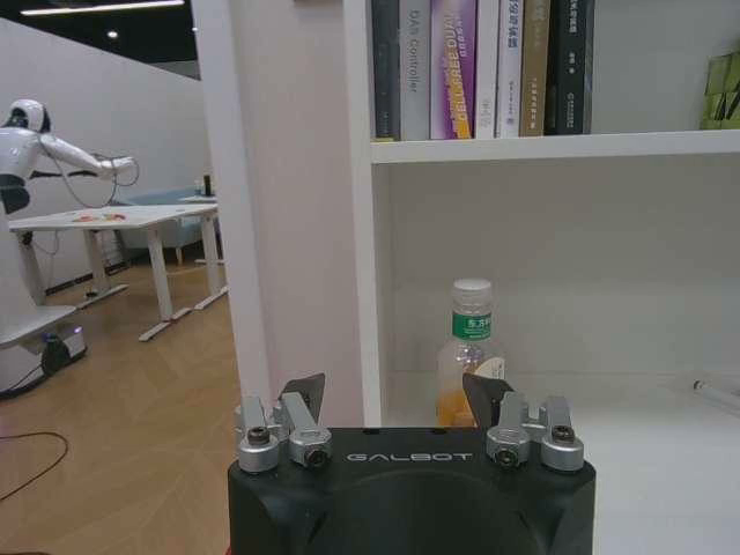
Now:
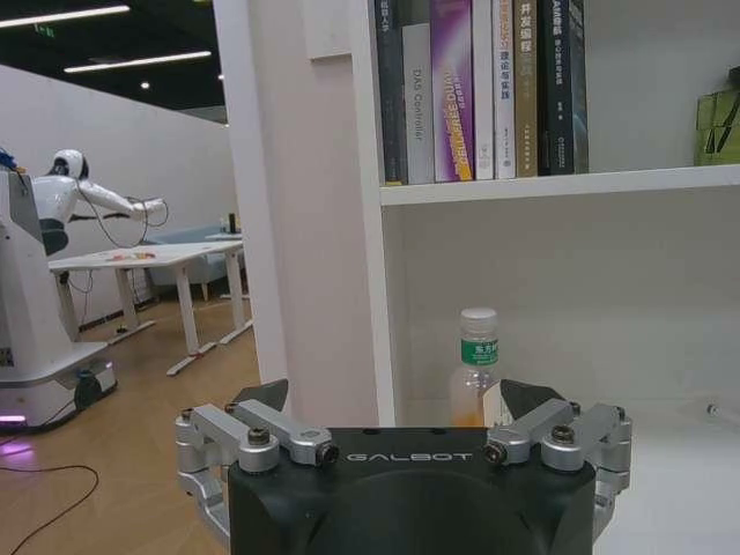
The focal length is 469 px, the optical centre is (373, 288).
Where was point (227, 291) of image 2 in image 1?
[202, 256]
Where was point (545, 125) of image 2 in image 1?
[554, 79]
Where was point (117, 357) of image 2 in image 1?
[86, 322]
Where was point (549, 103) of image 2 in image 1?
[560, 54]
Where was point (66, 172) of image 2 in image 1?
[25, 124]
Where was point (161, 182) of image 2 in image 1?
[131, 139]
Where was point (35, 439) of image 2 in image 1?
[1, 406]
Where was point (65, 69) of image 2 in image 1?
[23, 12]
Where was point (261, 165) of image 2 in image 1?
[238, 118]
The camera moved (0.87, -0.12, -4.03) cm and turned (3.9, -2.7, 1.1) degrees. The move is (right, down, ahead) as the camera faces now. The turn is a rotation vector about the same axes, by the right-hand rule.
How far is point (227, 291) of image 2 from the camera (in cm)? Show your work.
Match in image 1: (202, 256)
Lens distortion: small
With the camera's turn undone = (202, 256) rotated by (-3.9, 2.7, -1.1) degrees = (227, 291)
Parallax in x = 227 - 227 = 0 px, too small to triangulate
Depth ≈ 482.4 cm
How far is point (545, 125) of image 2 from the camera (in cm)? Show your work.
Match in image 1: (554, 79)
Lens distortion: small
With the camera's turn undone = (554, 79) rotated by (-3.9, 2.7, -1.1) degrees = (571, 109)
Parallax in x = 571 - 545 = 26 px
Pixels from centre = 571 - 373 = 198 px
Depth = (focal length * move right - pixels from centre * move ahead) / parallax = (469 * 0.87 - 198 * (-4.03)) / 26 = (408.03 - (-797.94)) / 26 = 1205.97 / 26 = 46.4 cm
